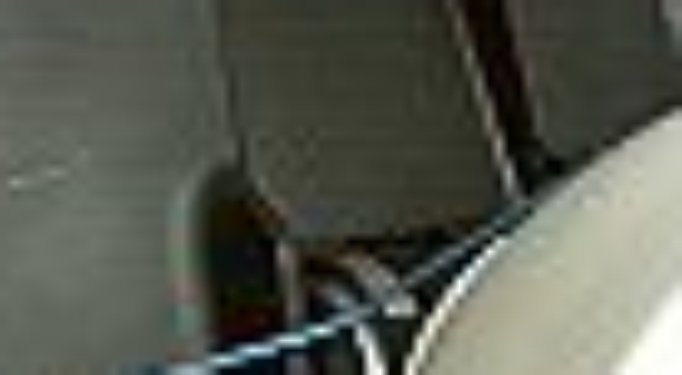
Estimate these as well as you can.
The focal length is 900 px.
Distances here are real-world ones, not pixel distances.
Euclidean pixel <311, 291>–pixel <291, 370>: 0.04 m.
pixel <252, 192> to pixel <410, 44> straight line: 0.18 m.
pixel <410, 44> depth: 0.58 m.
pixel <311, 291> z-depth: 0.40 m.
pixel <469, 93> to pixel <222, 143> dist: 0.19 m.
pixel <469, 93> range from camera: 0.59 m.
